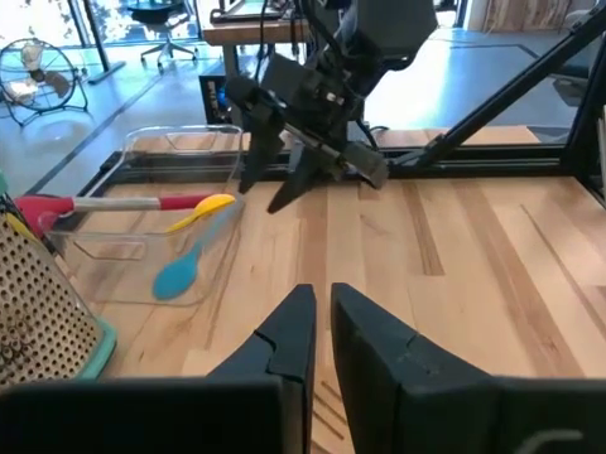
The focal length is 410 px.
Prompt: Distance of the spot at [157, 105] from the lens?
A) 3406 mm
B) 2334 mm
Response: A) 3406 mm

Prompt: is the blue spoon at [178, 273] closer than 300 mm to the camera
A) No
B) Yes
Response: A) No

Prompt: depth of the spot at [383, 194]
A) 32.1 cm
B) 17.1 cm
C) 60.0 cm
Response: C) 60.0 cm

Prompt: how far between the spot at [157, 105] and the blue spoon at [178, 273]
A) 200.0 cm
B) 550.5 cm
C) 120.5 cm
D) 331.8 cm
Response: D) 331.8 cm

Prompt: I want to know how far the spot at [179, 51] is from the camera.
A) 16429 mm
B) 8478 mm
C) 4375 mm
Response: C) 4375 mm

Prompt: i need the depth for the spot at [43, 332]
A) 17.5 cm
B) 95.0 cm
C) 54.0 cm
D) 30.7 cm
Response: D) 30.7 cm

